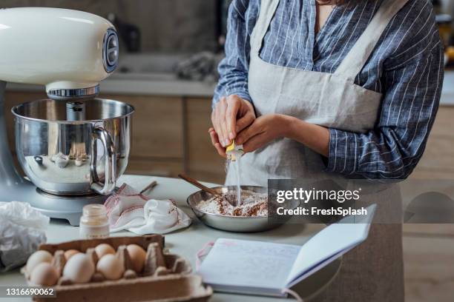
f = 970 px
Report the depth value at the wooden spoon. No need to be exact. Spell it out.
One hundred ninety-six centimetres
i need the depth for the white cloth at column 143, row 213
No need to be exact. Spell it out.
One hundred eighty-seven centimetres
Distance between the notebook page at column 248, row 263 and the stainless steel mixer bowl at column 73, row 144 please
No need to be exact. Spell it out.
Forty-three centimetres
